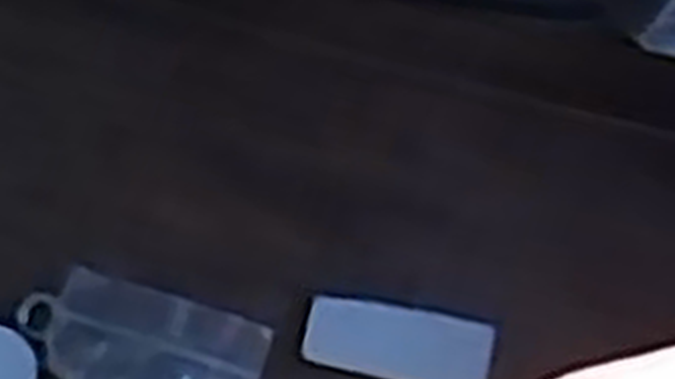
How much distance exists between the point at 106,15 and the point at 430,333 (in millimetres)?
92

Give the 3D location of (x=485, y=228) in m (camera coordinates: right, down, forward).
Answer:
(0.029, 0.008, 0.307)

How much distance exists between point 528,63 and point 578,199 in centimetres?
2.9

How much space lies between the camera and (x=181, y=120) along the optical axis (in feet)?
1.005

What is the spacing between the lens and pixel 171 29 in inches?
12.24

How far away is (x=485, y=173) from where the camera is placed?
0.309 meters

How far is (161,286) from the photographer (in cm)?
29.9

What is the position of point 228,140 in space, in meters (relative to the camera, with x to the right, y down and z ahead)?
(-0.022, -0.010, 0.306)

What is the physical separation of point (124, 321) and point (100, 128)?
0.132ft

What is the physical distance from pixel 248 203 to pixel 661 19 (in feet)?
0.667

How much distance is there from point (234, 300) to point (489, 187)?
56 millimetres

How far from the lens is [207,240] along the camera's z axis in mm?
302

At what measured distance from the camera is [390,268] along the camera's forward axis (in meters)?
0.303

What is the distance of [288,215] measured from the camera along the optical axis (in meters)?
0.303

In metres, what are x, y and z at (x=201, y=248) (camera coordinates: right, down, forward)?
(-0.027, 0.012, 0.301)

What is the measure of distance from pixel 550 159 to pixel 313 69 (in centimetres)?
5.1

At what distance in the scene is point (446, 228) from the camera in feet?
1.006

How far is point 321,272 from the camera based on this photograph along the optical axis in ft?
0.988
